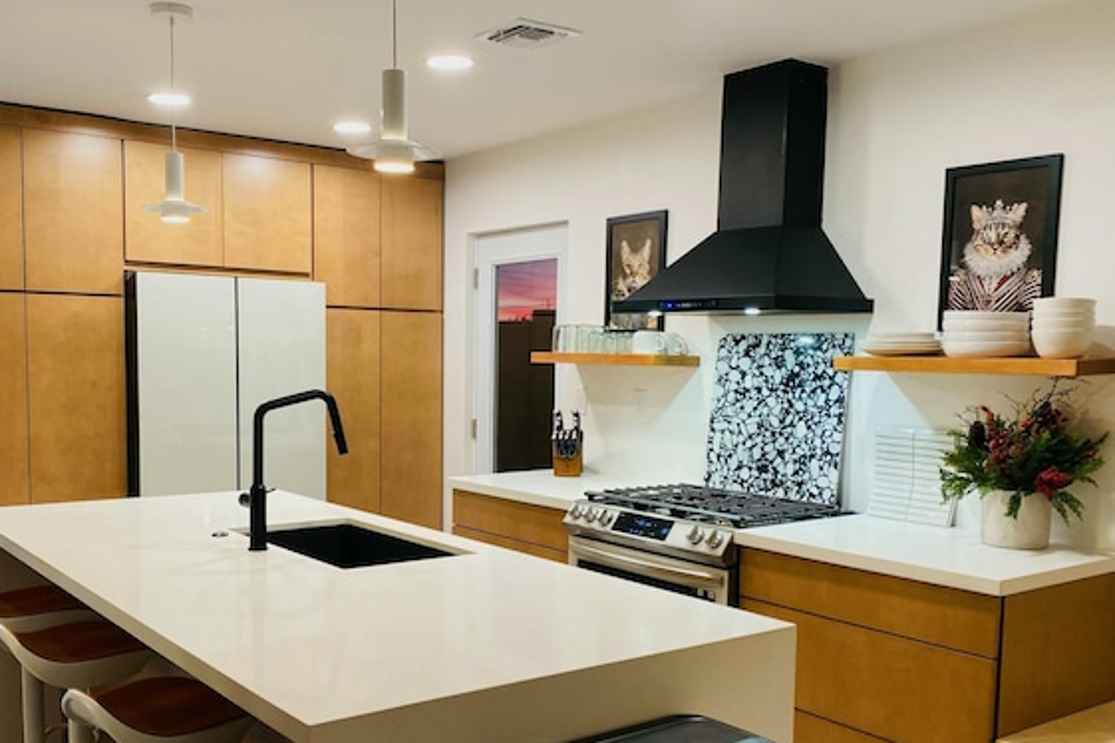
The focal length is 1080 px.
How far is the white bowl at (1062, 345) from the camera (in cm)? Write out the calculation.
Edges: (1032, 344), (1092, 341)
True span: about 16.9 cm
Apparent span = sqrt((1092 - 1032)^2 + (344 - 341)^2) = 60 px
Depth = focal length * true span / apparent span = 1080 * 16.9 / 60 = 304.2 cm
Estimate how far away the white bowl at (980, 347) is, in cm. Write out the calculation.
Edges: (941, 347), (1030, 347)
True span: about 26.4 cm
Apparent span = 1030 - 941 = 89 px
Depth = focal length * true span / apparent span = 1080 * 26.4 / 89 = 320.4 cm
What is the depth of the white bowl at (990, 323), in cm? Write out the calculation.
Edges: (942, 320), (1029, 321)
True span: about 25.8 cm
Apparent span = sqrt((1029 - 942)^2 + (321 - 320)^2) = 87 px
Depth = focal length * true span / apparent span = 1080 * 25.8 / 87 = 320.3 cm
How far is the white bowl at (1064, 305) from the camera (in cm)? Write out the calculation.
Edges: (1032, 305), (1096, 306)
True span: about 17.7 cm
Apparent span = sqrt((1096 - 1032)^2 + (306 - 305)^2) = 64 px
Depth = focal length * true span / apparent span = 1080 * 17.7 / 64 = 298.7 cm
